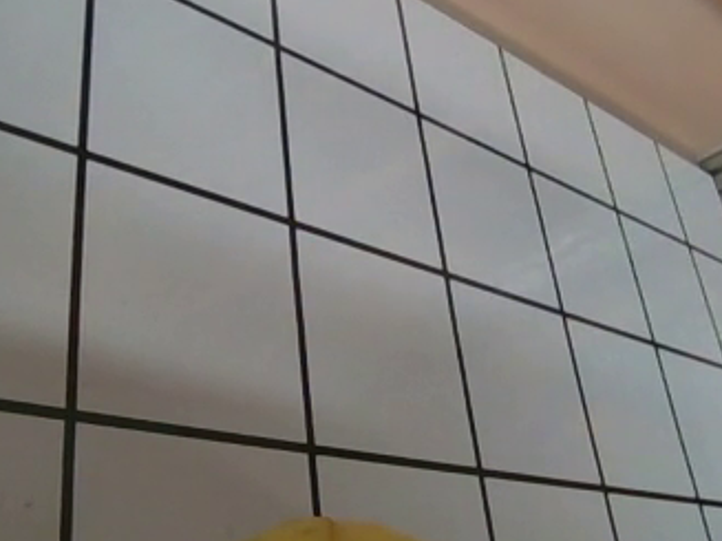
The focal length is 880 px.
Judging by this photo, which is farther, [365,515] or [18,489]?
[365,515]

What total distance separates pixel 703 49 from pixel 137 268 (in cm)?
54.2

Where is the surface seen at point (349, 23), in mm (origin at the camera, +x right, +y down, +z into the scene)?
(-6, -136, 477)

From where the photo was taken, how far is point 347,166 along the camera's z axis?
1.394 feet

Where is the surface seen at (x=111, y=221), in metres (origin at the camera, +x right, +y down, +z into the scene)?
(-0.091, -0.018, 0.313)

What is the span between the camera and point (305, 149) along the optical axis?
0.407 m

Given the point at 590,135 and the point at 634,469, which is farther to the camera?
the point at 590,135

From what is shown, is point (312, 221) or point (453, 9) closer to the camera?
point (312, 221)

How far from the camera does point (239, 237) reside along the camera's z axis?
0.355 meters

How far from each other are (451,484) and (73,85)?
8.99 inches

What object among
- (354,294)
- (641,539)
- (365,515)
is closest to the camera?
(365,515)

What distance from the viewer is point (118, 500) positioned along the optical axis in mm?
273

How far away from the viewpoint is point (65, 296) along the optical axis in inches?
11.31

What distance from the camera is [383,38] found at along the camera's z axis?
495 mm

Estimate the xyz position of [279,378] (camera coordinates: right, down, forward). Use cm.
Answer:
(-3.2, 4.2, 34.0)

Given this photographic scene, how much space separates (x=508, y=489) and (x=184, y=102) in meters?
0.228

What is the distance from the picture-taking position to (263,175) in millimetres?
380

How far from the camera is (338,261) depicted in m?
0.391

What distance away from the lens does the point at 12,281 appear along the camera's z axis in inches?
10.86

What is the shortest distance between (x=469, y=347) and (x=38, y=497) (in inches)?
9.21

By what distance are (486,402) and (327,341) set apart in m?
0.100

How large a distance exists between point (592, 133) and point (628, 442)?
0.242m

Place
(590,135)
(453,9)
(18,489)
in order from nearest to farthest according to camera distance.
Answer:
(18,489) < (453,9) < (590,135)
